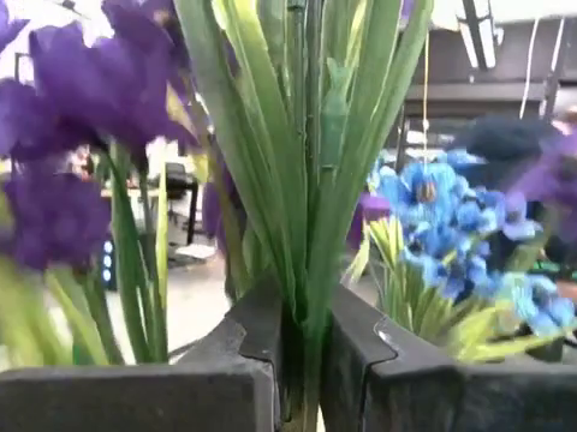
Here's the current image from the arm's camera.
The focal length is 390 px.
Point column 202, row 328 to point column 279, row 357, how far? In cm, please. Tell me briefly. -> Measured point to point, point column 202, row 328 and point column 279, row 357 are 295.6 cm apart.
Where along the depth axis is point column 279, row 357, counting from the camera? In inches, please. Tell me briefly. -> Looking through the camera, point column 279, row 357 is about 2.6 in away.
